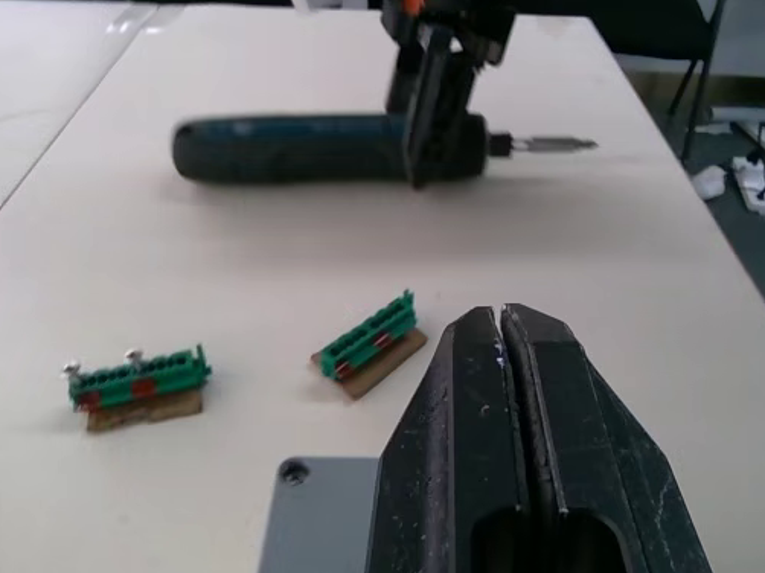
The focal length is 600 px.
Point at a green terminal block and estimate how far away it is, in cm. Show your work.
Pixel: (346, 354)
Edge pixels: (321, 372), (413, 308)
Size in the image = sqrt((413 - 321)^2 + (372 - 308)^2) = 112 px
Real size: about 4.6 cm
Distance from the camera = focal length * real size / size in the image = 600 * 4.6 / 112 = 24.6 cm
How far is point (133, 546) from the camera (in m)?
0.193
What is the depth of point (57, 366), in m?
0.245
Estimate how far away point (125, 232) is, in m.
0.310
